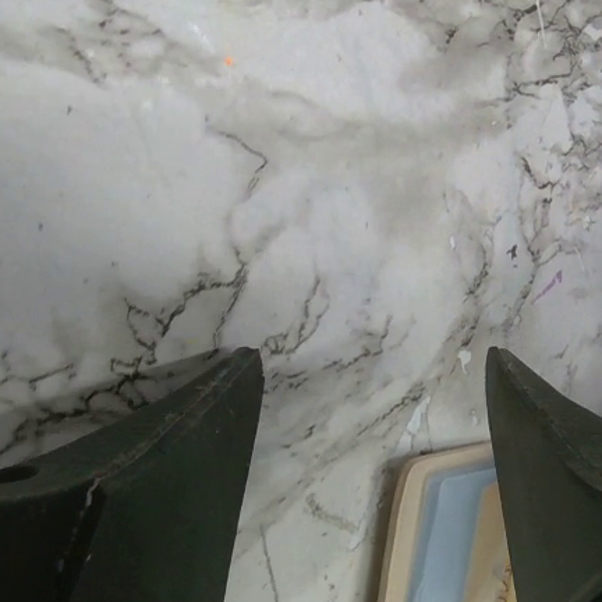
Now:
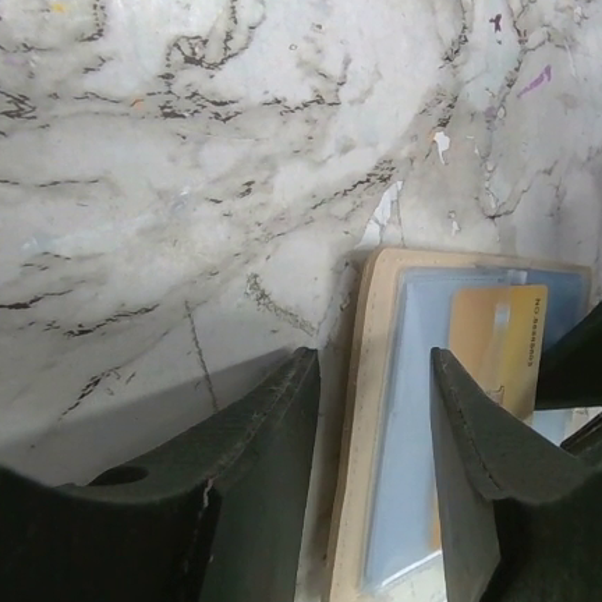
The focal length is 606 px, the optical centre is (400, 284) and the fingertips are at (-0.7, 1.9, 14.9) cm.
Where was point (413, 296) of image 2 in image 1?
[437, 493]
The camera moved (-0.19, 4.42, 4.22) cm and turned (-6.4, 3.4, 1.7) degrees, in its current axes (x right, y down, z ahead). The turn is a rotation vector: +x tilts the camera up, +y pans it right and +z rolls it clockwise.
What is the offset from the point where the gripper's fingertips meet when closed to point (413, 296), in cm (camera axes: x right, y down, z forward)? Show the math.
Same point in image 1: (437, 493)
Lens distortion: small
Corrected for the turn = (437, 493) rotated by (6.4, -3.4, -1.7) degrees = (405, 419)
Parallax in y = 419 - 296 = 123 px
Pixels from centre = 419 - 284 = 135 px
Depth = (focal length * move down - pixels from centre * move ahead) / parallax = (606 * 4.42 - 135 * 4.22) / 123 = (2678.52 - 569.7) / 123 = 2108.82 / 123 = 17.1 cm
Right of the camera = (x - centre x) * depth / focal length = (413 - 400) * 17.1 / 606 = 0.4 cm
Down from the camera = (y - centre y) * depth / focal length = (296 - 284) * 17.1 / 606 = 0.3 cm
Offset = (right, down, depth) - fingertips = (0.4, 0.3, 17.1) - (-0.7, 1.9, 14.9) = (1.1, -1.6, 2.2) cm
Is that point where the fingertips would close? no
